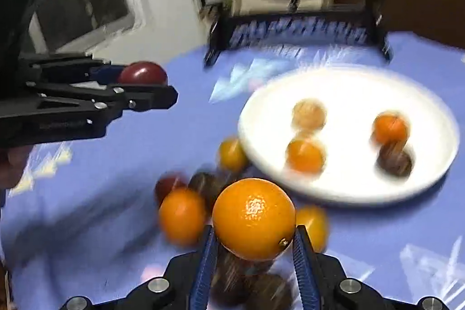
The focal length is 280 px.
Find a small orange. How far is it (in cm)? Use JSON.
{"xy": [182, 213], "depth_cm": 21.5}
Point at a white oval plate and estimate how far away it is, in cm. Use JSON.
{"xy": [353, 94], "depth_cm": 37.8}
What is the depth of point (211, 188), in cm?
25.1
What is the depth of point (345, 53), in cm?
53.1
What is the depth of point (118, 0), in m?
1.165
